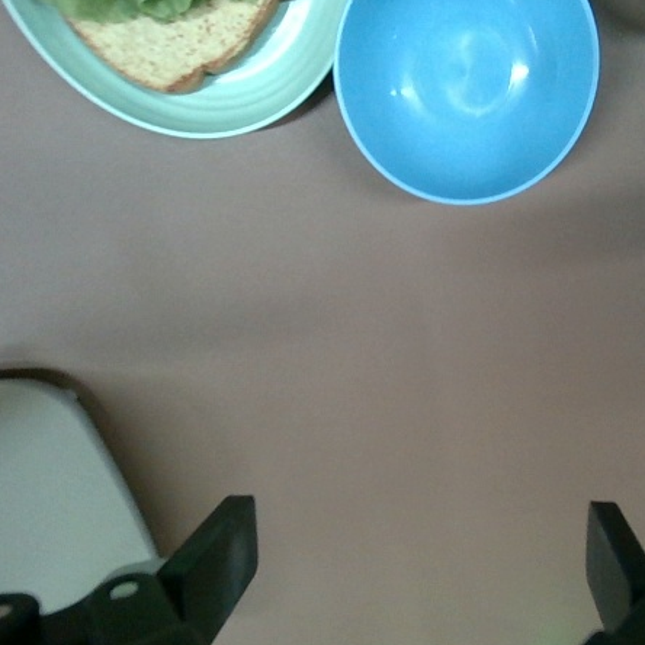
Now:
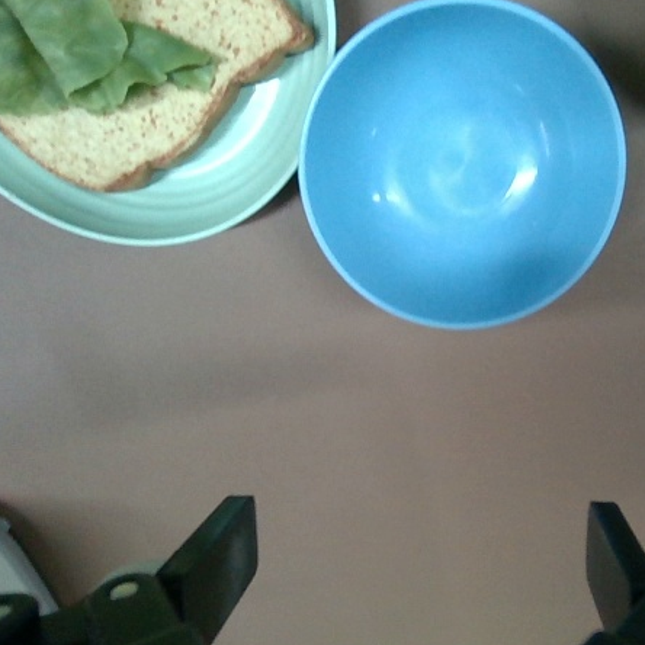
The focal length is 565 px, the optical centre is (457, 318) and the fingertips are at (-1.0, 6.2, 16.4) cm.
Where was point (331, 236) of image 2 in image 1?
[359, 128]
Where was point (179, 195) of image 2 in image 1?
[227, 97]
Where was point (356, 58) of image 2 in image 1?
out of view
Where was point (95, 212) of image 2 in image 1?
[156, 111]
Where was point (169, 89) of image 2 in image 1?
[222, 1]
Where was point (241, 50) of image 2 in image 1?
out of view
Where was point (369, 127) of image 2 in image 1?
[389, 36]
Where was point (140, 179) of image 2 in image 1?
[195, 82]
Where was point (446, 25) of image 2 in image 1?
out of view
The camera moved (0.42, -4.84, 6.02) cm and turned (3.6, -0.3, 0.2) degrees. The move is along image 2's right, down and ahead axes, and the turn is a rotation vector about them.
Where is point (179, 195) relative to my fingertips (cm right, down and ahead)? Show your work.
Match in image 1: (227, 97)
Lens distortion: small
Without the rotation = (227, 97) rotated by (-3.6, 0.3, -0.2) degrees = (235, 138)
Parallax in y = 138 − 195 = -57 px
Pixels from centre = 138 − 318 = -180 px
Depth = (focal length × move down − pixels from centre × move ahead) / parallax = (565 × (-4.84) − (-180) × 6.02) / (-57) = (-2734.6 − (-1083.6)) / (-57) = -1651 / (-57) = 29.0 cm
Right of the camera ≈ -14.4 cm
Down from the camera ≈ -6.4 cm
Offset = (right, down, depth) − fingertips = (-14.4, -6.4, 29.0) − (-1.0, 6.2, 16.4) = (-13.4, -12.6, 12.6) cm
If I closed now, would that point be between the fingertips? no
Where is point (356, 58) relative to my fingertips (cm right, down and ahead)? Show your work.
Match in image 1: out of view, so can't triangulate
Depth ≈ 22.5 cm
Right of the camera = (x − centre x) × depth / focal length = (356 − 457) × 22.5 / 565 = -4.0 cm
Down from the camera = (y − centre y) × depth / focal length = (58 − 318) × 22.5 / 565 = -10.4 cm
Offset = (right, down, depth) − fingertips = (-4.0, -10.4, 22.5) − (-1.0, 6.2, 16.4) = (-3.0, -16.6, 6.1) cm
If I closed now, would that point be between the fingertips? no
